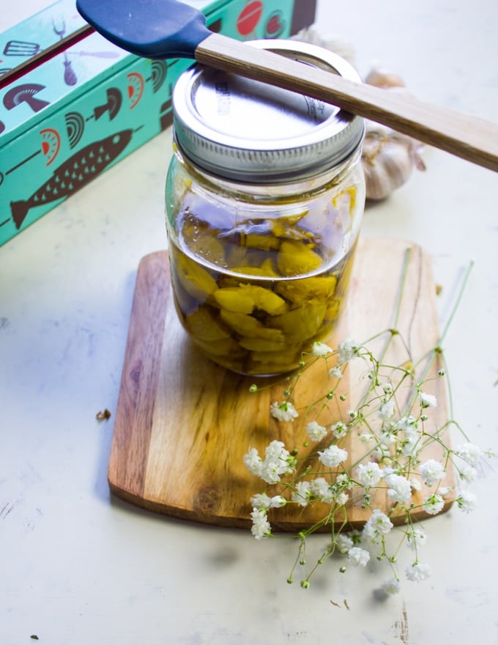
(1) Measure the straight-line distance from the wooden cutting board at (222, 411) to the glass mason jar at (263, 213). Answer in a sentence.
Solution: The actual distance between the wooden cutting board at (222, 411) and the glass mason jar at (263, 213) is close to 4 in.
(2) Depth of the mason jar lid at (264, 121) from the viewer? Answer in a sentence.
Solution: Relative to the camera, the mason jar lid at (264, 121) sits at a depth of 16 in.
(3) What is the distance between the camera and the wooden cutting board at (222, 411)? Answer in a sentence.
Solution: The distance from the camera to the wooden cutting board at (222, 411) comes out to 19 in.
